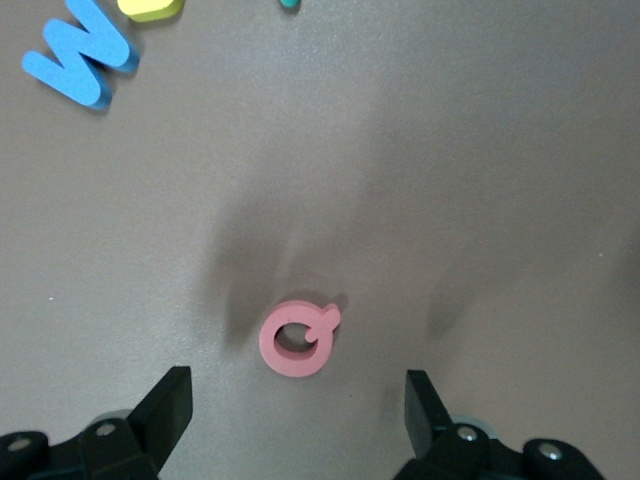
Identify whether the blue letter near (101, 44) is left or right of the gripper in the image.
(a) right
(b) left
(b)
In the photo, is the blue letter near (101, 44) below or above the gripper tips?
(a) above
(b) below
(a)
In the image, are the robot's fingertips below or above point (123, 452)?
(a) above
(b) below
(a)
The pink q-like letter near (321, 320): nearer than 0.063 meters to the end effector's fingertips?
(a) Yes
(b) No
(a)
